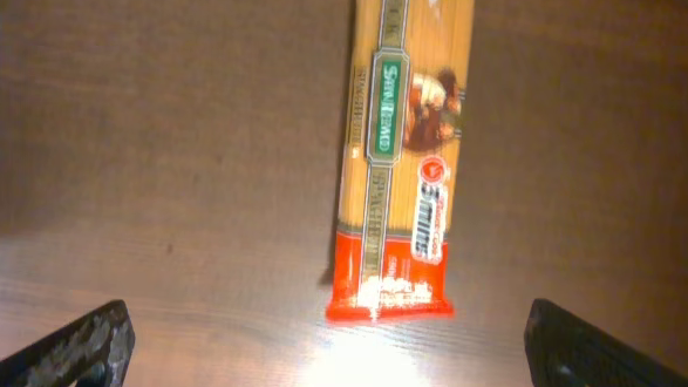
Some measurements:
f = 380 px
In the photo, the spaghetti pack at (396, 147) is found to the right of the gripper.
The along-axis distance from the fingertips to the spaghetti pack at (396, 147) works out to 0.18 m.
